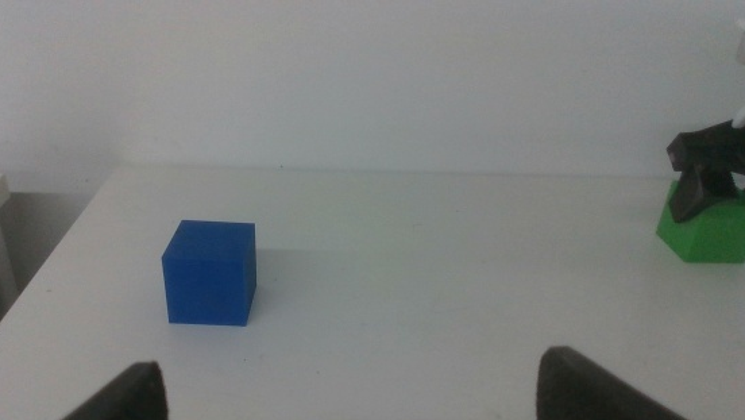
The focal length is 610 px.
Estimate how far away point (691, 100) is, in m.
0.610
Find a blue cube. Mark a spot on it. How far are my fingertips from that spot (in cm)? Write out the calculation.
Where the fingertips would meet: pixel (363, 393), depth ≈ 11.9 cm
Blue cube: pixel (209, 255), depth ≈ 38.3 cm
Forward = object depth - fingertip depth = 38.3 - 11.9 = 26.4 cm
Right of the fingertips ≈ -8.8 cm
Down from the fingertips ≈ -2.2 cm
Distance = sqrt(forward^2 + right^2 + down^2) = sqrt(26.4^2 + (-8.8)^2 + (-2.2)^2) = 27.9 cm
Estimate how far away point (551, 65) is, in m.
0.596
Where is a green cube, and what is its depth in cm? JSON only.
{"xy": [713, 238], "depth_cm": 48.3}
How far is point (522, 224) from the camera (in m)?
0.551
